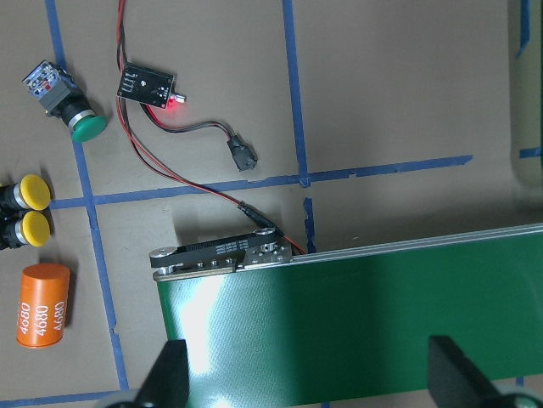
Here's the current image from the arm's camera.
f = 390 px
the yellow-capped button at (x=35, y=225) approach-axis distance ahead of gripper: 25.9 cm
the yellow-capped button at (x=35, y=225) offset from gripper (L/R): left: 26.9 cm
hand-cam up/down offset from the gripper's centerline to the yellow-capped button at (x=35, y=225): up: 0.7 cm
